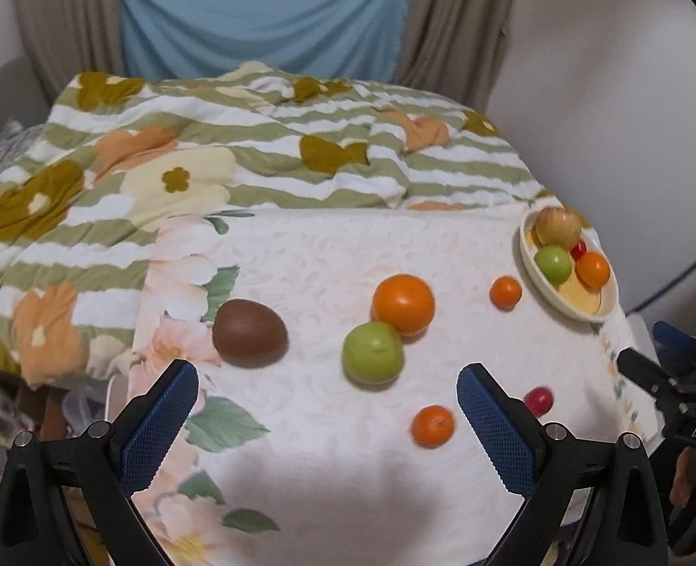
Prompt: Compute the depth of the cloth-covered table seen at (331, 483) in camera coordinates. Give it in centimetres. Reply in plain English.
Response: The camera sees the cloth-covered table seen at (331, 483) at a depth of 21.3 centimeters.

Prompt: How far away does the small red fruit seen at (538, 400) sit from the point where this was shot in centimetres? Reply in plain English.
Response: In camera coordinates, the small red fruit seen at (538, 400) has a depth of 25.3 centimeters.

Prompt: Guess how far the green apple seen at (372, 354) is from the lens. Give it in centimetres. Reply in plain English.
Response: Judging by eye, the green apple seen at (372, 354) is 23.7 centimeters from the camera.

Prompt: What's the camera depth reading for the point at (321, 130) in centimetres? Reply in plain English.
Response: The estimated depth of the point at (321, 130) from the camera is 82.9 centimeters.

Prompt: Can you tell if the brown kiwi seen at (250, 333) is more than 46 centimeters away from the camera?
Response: Nope

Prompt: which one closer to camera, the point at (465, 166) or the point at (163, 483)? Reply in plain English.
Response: Looking at the point at (465, 166) and the point at (163, 483), what sits nearer the lens is the point at (163, 483).

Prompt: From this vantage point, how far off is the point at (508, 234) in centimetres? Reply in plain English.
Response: The point at (508, 234) is at a depth of 41.3 centimeters.

